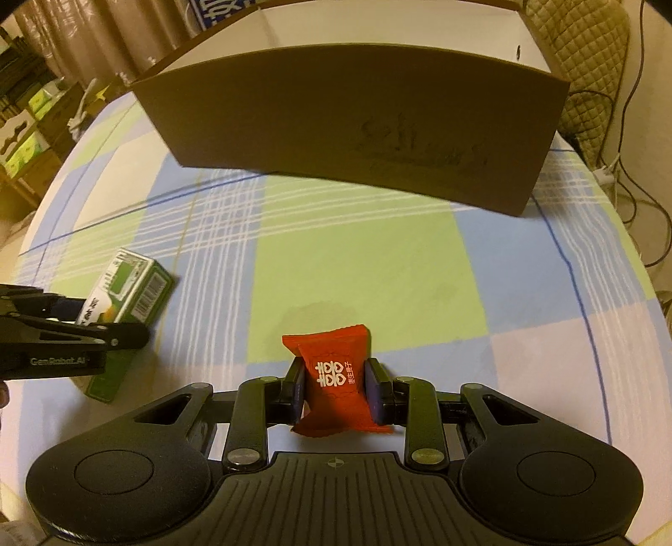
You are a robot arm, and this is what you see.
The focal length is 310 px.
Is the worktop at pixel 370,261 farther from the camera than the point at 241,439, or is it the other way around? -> The worktop at pixel 370,261.
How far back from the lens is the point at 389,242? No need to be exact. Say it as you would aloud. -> Twenty-one centimetres.
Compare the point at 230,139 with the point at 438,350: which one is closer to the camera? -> The point at 438,350.
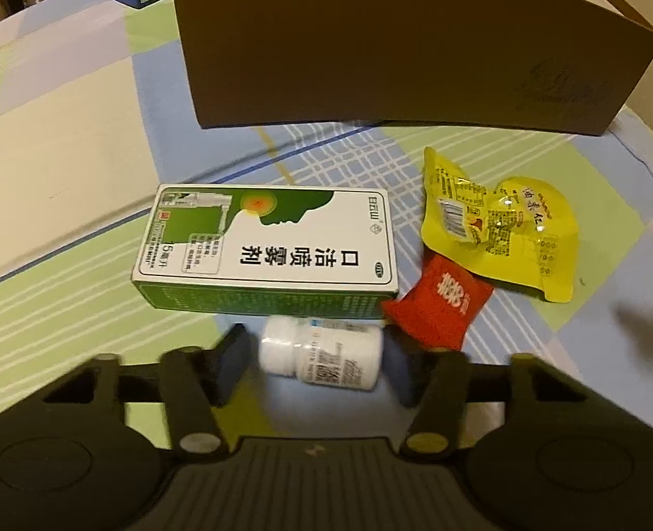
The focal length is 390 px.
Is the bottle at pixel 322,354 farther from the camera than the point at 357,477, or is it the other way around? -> The bottle at pixel 322,354.
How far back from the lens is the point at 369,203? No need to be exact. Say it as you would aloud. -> Eighteen centimetres.
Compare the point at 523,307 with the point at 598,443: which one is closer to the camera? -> The point at 598,443.
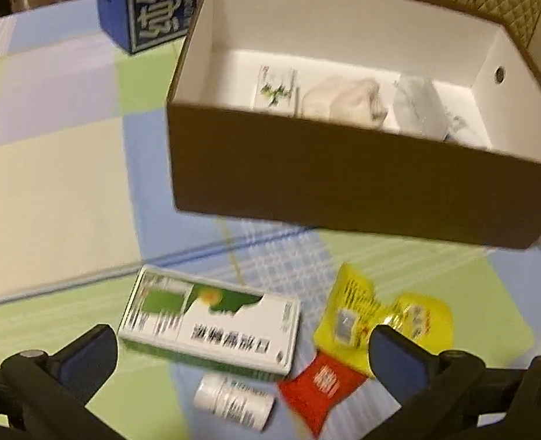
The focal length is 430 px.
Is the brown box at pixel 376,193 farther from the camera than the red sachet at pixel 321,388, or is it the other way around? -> The brown box.
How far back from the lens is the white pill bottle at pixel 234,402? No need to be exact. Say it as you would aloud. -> Twenty-five centimetres.
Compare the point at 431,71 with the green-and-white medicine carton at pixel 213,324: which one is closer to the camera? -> The green-and-white medicine carton at pixel 213,324.
